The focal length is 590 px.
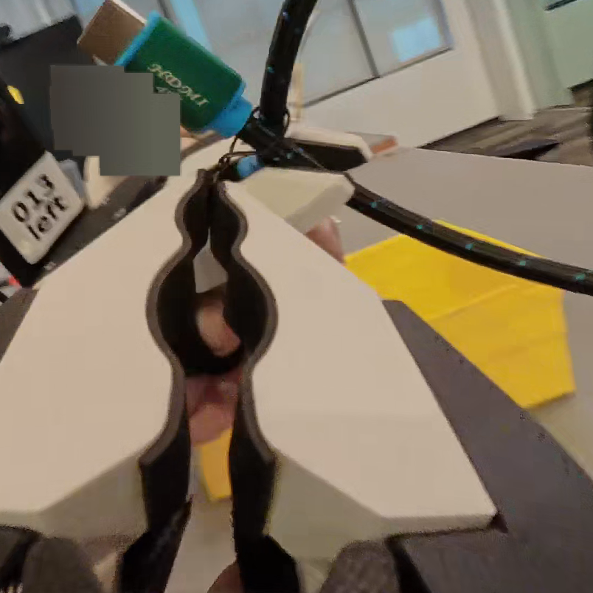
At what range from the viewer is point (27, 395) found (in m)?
0.07

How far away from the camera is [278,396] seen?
0.08m

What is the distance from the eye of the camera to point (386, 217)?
16.5cm

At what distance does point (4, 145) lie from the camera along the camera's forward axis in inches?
8.49

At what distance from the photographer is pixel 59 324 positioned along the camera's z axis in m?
0.09
